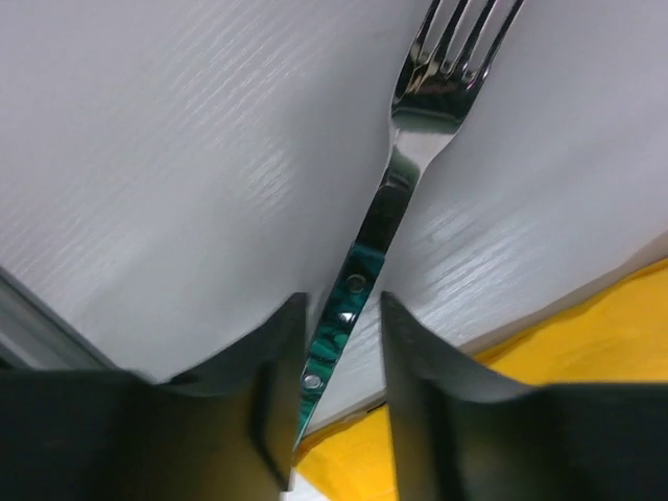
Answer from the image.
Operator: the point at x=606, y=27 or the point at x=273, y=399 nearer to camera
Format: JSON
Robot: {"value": "point at x=273, y=399"}
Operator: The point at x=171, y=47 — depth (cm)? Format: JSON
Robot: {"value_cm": 12.2}
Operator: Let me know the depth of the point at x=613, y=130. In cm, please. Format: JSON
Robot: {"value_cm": 12.1}
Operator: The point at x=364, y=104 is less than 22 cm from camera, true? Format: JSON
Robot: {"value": true}
